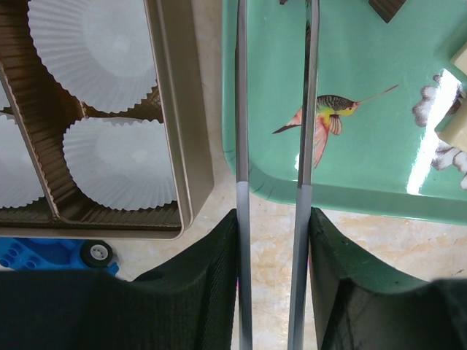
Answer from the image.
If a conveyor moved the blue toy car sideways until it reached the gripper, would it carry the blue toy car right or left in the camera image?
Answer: Right.
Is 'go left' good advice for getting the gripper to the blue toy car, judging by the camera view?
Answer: Yes.
